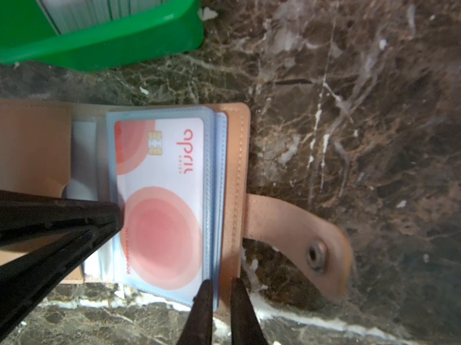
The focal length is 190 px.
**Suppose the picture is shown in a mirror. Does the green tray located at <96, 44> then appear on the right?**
yes

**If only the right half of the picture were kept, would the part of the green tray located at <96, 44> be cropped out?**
yes

